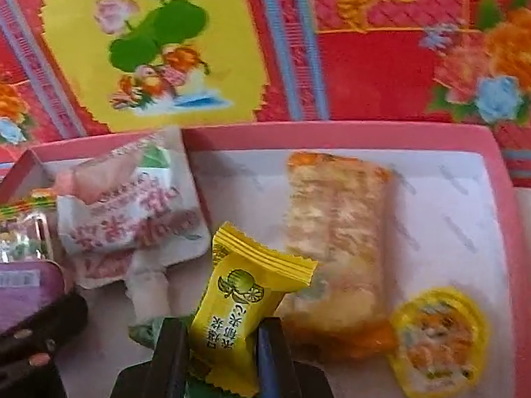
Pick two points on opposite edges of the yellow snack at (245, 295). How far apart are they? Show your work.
Actual size ≈ 4.3 cm
Opposite edges: (207, 381), (267, 247)
Size in the image = √((267 - 207)² + (381 - 247)²) = 147 px
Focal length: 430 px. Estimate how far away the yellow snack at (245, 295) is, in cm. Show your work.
Distance from the camera = focal length × actual size / size in the image = 430 × 4.3 / 147 = 12.6 cm
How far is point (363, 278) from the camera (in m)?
0.148
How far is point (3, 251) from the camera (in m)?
0.210
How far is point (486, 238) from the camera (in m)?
0.163
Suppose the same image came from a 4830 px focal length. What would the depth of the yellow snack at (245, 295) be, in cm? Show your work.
Distance from the camera = focal length × actual size / size in the image = 4830 × 4.3 / 147 = 141.3 cm
